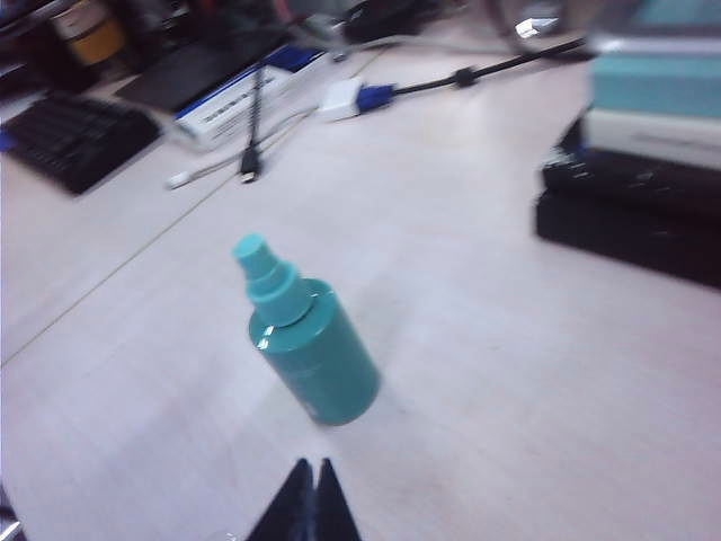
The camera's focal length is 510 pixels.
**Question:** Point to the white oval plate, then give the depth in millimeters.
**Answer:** No white oval plate in view

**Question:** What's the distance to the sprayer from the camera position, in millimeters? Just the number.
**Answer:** 239

